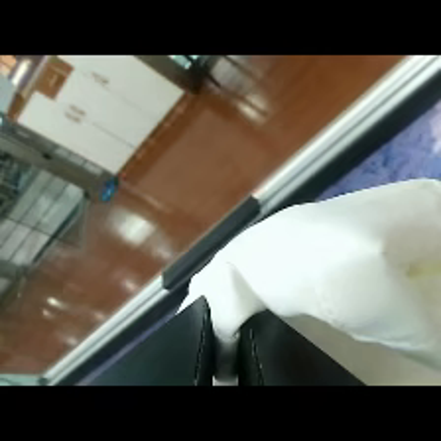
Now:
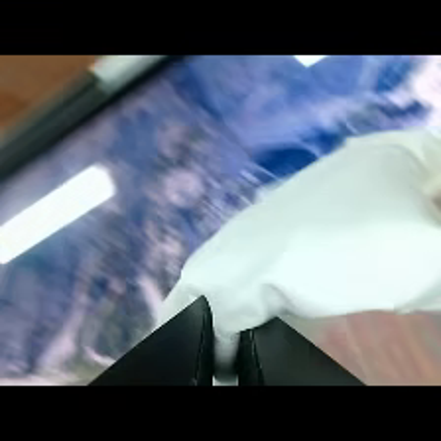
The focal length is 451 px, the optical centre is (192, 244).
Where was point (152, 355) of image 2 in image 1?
on the gripper
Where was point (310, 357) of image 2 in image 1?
on the gripper
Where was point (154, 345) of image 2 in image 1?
on the gripper
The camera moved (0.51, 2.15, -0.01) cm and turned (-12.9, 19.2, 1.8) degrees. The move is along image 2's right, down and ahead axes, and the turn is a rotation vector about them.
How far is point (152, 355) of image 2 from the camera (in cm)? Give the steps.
Match in image 1: it moves with the camera, so can't triangulate
Depth ≈ 11.7 cm
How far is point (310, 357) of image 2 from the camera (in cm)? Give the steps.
Match in image 1: it moves with the camera, so can't triangulate
Depth ≈ 11.9 cm
